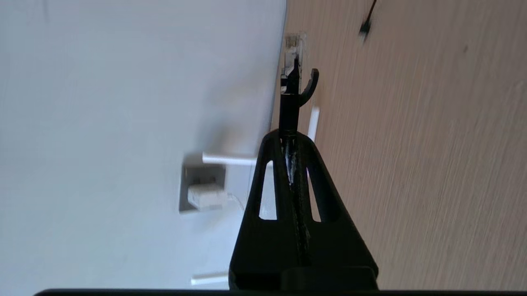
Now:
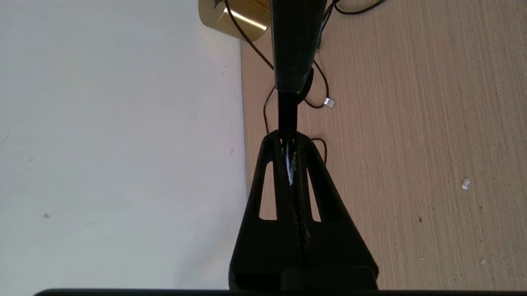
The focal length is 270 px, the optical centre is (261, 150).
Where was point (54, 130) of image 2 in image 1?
out of view
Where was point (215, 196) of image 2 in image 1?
[253, 19]
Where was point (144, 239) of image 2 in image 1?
[181, 35]
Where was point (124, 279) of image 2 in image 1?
[160, 66]
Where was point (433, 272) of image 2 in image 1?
[470, 90]
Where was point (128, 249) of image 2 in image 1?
[165, 38]
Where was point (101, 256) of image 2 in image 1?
[140, 35]
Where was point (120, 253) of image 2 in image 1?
[158, 40]
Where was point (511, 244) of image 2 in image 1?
out of view
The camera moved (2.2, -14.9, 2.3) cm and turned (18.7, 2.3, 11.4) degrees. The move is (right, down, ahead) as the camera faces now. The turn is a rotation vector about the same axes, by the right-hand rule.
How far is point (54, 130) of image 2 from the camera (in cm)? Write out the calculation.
Match in image 1: out of view, so can't triangulate
Estimated depth ≈ 37.7 cm
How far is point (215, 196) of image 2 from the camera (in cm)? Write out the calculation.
Match in image 1: (253, 19)
Lens distortion: small
Corrected for the turn = (253, 19) rotated by (-18.7, -2.3, -11.4) degrees = (228, 120)
Disparity in y = 120 - 196 = -76 px
Pixels from centre = 120 - 150 = -30 px
Depth = (focal length · move down - pixels from centre · move ahead) / disparity = (270 · (-14.9) - (-30) · 2.3) / (-76) = (-4023 - (-69)) / (-76) = -3954 / (-76) = 52.0 cm
